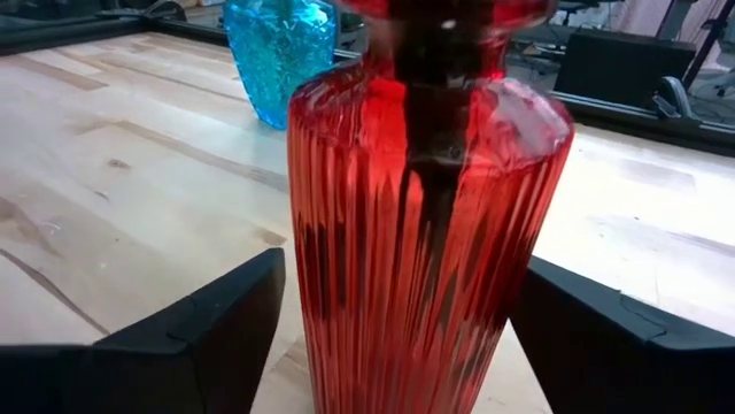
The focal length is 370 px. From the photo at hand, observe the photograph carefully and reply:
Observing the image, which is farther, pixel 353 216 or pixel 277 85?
pixel 277 85

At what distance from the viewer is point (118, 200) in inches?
9.09

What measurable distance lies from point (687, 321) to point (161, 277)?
0.195m

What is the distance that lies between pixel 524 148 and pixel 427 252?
0.022 m

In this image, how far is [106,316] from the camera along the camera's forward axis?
6.37 inches

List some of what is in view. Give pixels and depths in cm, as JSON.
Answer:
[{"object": "ribbed red vase", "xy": [425, 230], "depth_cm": 5.9}]

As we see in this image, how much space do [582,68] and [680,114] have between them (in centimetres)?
220.3

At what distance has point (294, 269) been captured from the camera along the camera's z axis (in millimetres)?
191

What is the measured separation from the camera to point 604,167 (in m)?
0.283

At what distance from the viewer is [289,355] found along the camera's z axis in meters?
0.150

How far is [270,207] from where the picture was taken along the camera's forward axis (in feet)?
0.755

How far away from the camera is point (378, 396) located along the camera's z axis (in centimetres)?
8.5

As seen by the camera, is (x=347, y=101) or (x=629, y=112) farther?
(x=629, y=112)

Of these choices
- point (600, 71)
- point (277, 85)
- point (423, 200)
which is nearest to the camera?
point (423, 200)

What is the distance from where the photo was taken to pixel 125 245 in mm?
199

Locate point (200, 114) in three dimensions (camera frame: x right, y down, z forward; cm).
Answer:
(-15.2, -8.1, 34.3)

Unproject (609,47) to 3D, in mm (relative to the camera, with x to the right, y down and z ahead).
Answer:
(1337, -850, 2026)

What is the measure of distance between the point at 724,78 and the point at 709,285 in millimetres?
3582
